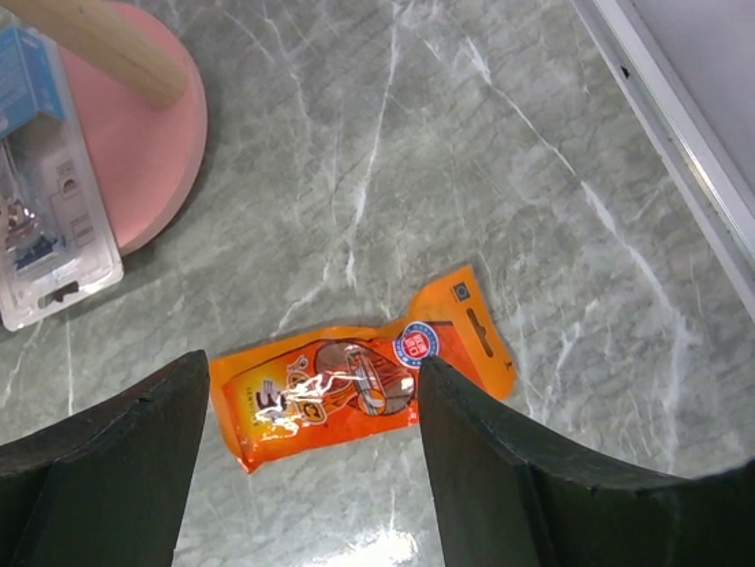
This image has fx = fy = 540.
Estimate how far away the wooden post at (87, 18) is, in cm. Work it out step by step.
Physical span ~ 2.8 cm
Edges: (69, 48), (100, 0)
Span in the image = sqrt((100 - 69)**2 + (48 - 0)**2) = 57 px
Distance = focal length * physical span / span in the image = 540 * 2.8 / 57 = 26.5 cm
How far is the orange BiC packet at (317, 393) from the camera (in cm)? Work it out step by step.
Physical span ~ 17.2 cm
Edges: (222, 429), (493, 328)
Span in the image = sqrt((493 - 222)**2 + (429 - 328)**2) = 289 px
Distance = focal length * physical span / span in the image = 540 * 17.2 / 289 = 32.1 cm
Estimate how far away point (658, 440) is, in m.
0.278
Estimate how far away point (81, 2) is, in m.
0.253
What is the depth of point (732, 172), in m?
0.285
